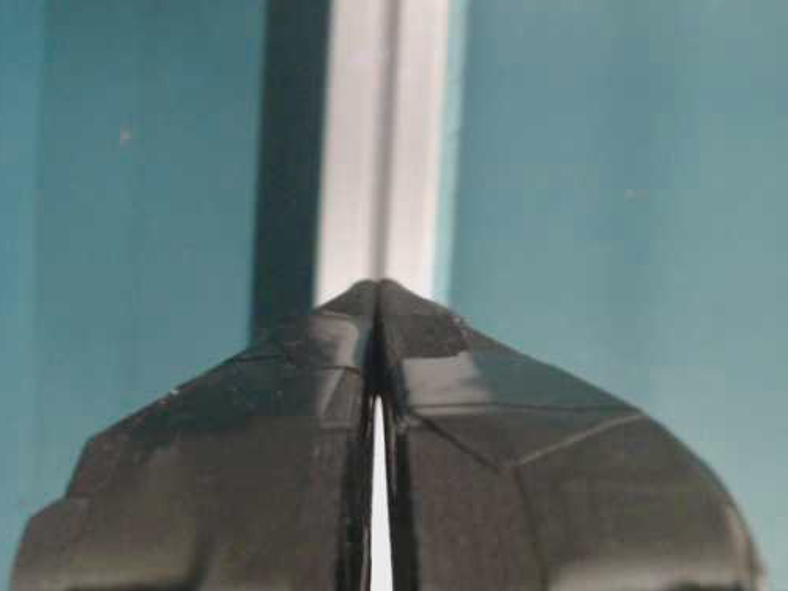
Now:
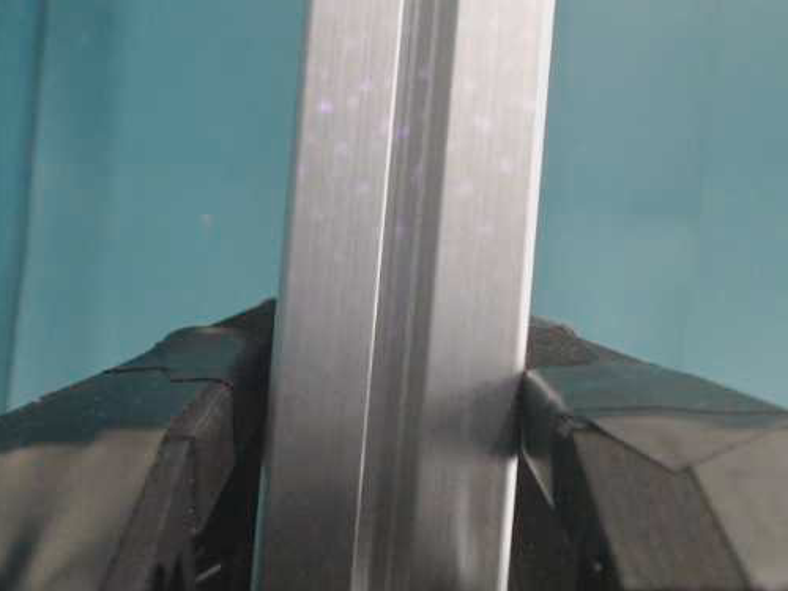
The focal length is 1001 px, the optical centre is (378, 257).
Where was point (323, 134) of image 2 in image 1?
moved
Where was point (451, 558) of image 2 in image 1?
out of view
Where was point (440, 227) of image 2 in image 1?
moved
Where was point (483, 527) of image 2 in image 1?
out of view
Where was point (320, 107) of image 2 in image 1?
moved
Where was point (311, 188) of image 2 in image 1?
moved
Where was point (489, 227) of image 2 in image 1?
moved
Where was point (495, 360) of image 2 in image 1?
moved
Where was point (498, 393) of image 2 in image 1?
moved
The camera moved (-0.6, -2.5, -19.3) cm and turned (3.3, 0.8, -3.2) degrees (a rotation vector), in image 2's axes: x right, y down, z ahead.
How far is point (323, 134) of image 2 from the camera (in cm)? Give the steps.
Same point in image 1: it moved, so can't triangulate
Depth ≈ 11.3 cm
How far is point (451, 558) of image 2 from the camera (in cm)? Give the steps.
Same point in image 1: out of view, so can't triangulate
Depth ≈ 11.4 cm
